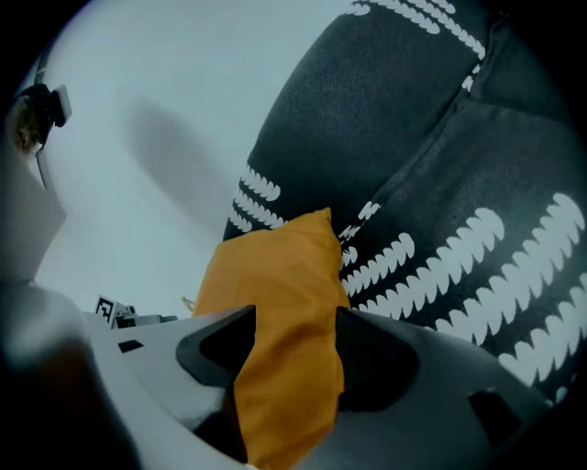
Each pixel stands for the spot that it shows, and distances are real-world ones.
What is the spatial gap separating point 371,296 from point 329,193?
21.1cm

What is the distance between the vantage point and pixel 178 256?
57.3 centimetres

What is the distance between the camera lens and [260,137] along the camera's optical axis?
0.842 feet

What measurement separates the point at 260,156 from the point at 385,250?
305 millimetres

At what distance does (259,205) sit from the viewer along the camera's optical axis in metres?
0.33

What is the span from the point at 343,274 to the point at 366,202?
16.0 cm

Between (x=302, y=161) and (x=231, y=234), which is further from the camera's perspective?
(x=231, y=234)

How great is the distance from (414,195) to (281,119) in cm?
28.3

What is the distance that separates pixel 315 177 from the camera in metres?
0.27

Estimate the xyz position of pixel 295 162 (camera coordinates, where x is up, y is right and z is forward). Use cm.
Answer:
(15.6, 0.5, 26.1)

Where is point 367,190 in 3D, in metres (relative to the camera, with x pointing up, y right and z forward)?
(0.102, 0.154, 0.259)

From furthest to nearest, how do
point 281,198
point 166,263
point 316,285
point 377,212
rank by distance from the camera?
point 166,263 > point 281,198 > point 377,212 > point 316,285

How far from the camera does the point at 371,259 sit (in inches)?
8.77

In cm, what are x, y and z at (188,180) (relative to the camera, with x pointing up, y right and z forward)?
(20.8, -36.7, 39.6)

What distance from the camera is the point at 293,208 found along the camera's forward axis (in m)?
0.32

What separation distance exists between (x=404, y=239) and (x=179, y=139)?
0.66 metres

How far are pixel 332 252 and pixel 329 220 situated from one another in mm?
82

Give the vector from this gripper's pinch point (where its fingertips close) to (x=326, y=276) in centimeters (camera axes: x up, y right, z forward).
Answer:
(-0.3, 5.8, 9.5)

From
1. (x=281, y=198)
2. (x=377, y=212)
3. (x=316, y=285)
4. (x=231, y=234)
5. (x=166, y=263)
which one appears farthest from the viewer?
(x=166, y=263)

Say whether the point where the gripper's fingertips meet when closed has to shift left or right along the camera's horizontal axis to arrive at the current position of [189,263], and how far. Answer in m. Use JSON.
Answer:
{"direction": "left", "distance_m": 0.508}

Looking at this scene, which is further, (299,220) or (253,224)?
(253,224)

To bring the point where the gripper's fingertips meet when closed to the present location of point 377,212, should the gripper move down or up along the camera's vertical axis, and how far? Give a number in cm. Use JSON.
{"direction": "up", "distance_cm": 10.7}

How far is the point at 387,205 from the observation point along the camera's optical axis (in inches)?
9.14

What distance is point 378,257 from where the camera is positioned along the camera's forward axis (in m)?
0.21

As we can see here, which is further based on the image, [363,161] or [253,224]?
[253,224]

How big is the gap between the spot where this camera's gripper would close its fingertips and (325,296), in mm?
99

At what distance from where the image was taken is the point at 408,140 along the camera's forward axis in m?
0.18
